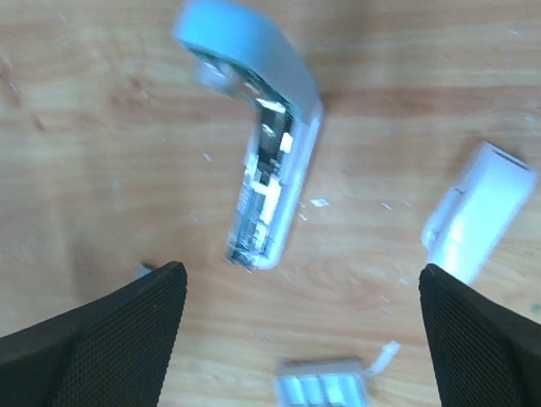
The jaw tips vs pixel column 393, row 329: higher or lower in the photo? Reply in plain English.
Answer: The jaw tips are higher in the photo.
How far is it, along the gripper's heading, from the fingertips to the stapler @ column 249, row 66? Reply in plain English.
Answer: Approx. 3.5 centimetres.
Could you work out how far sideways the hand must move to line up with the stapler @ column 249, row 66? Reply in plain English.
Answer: It comes to 1.4 centimetres to the left.
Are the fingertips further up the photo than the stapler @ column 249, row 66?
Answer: No.
